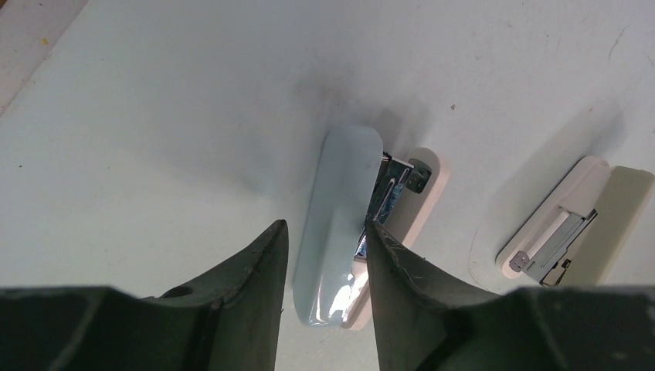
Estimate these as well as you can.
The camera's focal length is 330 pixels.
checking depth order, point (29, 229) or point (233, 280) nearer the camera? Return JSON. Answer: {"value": "point (233, 280)"}
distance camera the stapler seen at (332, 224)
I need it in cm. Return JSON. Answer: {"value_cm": 14.3}
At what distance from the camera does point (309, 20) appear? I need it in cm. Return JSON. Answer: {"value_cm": 13.3}
